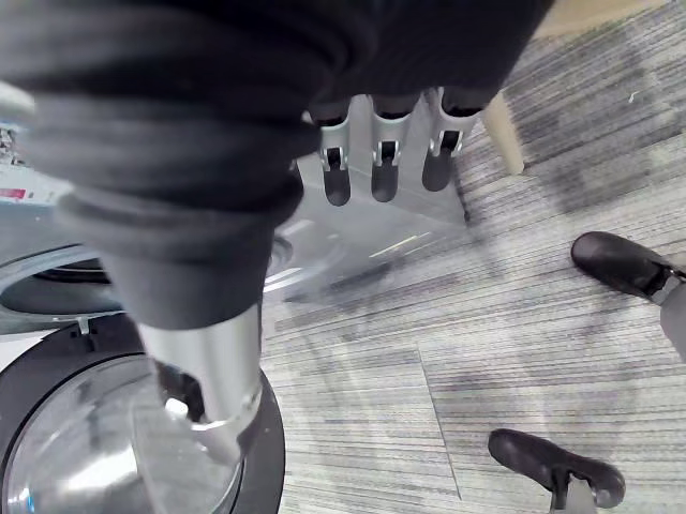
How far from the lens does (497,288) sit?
1.786ft

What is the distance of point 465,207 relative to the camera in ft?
1.83

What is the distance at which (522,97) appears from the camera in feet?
1.64

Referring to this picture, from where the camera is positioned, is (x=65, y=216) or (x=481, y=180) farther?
(x=481, y=180)

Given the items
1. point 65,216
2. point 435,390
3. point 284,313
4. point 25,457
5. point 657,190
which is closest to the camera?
point 65,216

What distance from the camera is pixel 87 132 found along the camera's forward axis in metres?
0.05

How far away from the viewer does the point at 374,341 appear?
68.4 centimetres

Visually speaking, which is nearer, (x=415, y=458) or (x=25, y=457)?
(x=25, y=457)

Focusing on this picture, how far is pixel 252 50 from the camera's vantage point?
48 millimetres

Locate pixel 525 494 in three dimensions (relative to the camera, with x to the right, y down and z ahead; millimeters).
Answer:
(325, 361, 551)

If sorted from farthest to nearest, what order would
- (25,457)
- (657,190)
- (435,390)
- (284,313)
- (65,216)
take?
(284,313) > (435,390) > (657,190) > (25,457) > (65,216)

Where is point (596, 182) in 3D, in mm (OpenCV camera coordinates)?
(372, -125, 467)

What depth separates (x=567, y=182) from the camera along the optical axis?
1.589 ft

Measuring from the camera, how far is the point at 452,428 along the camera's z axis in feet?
1.99

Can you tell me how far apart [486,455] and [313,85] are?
682 millimetres

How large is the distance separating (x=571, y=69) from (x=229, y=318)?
0.61 metres

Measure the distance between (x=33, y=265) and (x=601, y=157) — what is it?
2.148 feet

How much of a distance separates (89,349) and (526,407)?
61.4 cm

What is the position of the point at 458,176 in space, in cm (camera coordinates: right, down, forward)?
(21.8, -16.1, 56.0)

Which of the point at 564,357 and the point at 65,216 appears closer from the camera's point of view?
the point at 65,216

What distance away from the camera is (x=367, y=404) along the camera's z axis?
2.321 ft

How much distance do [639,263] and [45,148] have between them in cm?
57.4

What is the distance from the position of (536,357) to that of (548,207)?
0.23m
